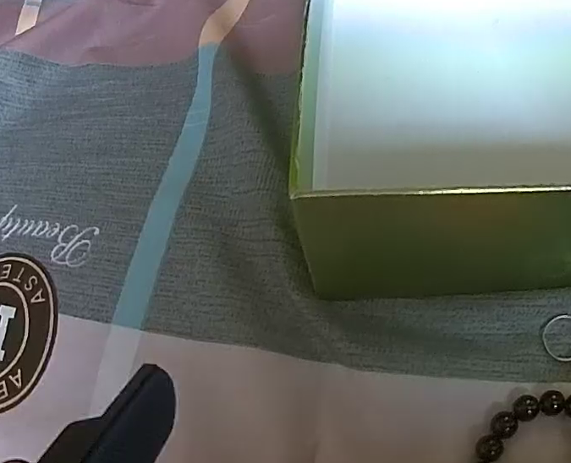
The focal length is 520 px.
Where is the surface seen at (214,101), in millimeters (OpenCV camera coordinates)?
(-38, -67, 264)

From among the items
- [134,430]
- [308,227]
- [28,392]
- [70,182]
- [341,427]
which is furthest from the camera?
[70,182]

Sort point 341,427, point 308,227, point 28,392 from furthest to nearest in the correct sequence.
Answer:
point 28,392 → point 341,427 → point 308,227

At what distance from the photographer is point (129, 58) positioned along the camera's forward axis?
300 mm

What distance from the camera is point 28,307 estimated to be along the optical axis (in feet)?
0.734

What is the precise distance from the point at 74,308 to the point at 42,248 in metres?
0.041

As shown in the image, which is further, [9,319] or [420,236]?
[9,319]

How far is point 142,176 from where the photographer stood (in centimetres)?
25.1

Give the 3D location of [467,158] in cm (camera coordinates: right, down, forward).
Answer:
(8.2, -3.3, 22.4)

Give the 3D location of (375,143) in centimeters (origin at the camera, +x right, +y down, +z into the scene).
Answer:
(4.1, -4.1, 23.6)

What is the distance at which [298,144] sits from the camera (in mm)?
151

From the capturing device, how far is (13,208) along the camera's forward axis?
25.7 cm

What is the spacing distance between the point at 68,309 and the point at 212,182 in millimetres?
89

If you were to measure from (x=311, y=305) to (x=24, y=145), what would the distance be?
20.1 centimetres

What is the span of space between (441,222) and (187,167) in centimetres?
14.0

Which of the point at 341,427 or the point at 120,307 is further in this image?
the point at 120,307

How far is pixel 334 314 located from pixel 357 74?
0.131 meters

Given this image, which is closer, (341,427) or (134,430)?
(134,430)

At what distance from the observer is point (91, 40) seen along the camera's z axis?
0.308 m

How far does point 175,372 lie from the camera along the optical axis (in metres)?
0.197

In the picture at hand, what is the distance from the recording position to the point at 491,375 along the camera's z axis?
175mm

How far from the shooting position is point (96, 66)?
30.2 cm

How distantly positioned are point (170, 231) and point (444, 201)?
0.134 m
